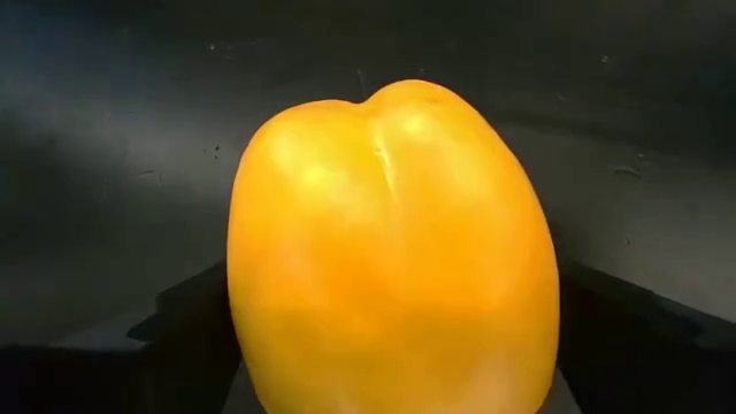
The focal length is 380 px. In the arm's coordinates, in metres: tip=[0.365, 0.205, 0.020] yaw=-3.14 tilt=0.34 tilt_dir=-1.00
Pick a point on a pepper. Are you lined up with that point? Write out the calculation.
Pepper: at (392, 266)
Where the gripper would land: (403, 271)
Error right in the image ≈ 0.001 m
Error up in the image ≈ 0.010 m
Image right, in the arm's axes = (cos(yaw), sin(yaw)) = (cos(-3.14), sin(-3.14)) = (-1.000, -0.002)
Image up, in the arm's axes = (-sin(yaw), cos(yaw)) = (0.002, -1.000)
Move = error right * image right + error up * image up = 0.001 * (-1.000, -0.002) + 0.010 * (0.002, -1.000) = (-0.001, -0.010) m
Target = tip + move = (0.365, 0.205) + (-0.001, -0.010) = (0.364, 0.195) m
Distance to move = sqrt((-0.001)^2 + (-0.010)^2) = 0.010 m
Lined up (within 0.02 m)? 0.010 < 0.02, so yes
